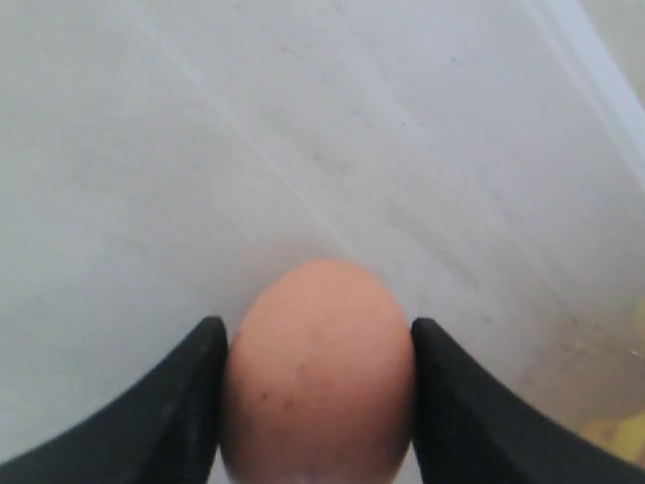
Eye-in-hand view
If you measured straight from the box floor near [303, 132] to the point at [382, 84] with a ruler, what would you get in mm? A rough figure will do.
roughly 26mm
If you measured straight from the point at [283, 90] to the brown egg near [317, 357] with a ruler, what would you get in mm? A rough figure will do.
roughly 73mm
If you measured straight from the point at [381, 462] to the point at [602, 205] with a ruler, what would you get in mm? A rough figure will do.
roughly 113mm
